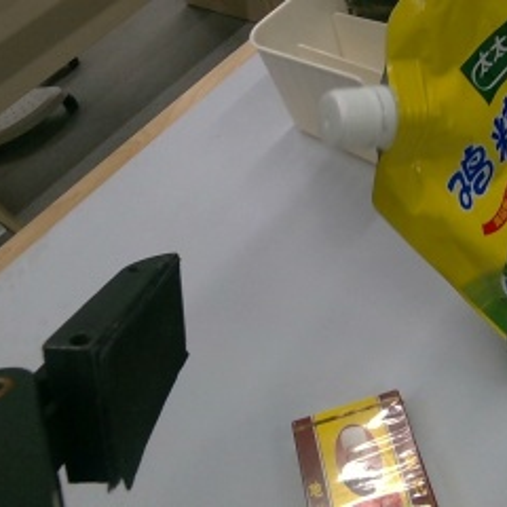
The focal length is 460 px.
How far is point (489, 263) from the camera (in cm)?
18.6
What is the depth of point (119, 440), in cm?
6.9
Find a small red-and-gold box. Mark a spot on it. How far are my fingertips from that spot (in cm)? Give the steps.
Where the fingertips would meet: pixel (339, 284), depth: about 11.4 cm
Small red-and-gold box: pixel (366, 455), depth: about 22.1 cm
Forward = object depth - fingertip depth = 22.1 - 11.4 = 10.7 cm
Right of the fingertips: about 2.2 cm
Down from the fingertips: about 9.0 cm
Total distance = sqrt(forward^2 + right^2 + down^2) = sqrt(10.7^2 + 2.2^2 + 9.0^2) = 14.2 cm
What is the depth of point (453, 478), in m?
0.23
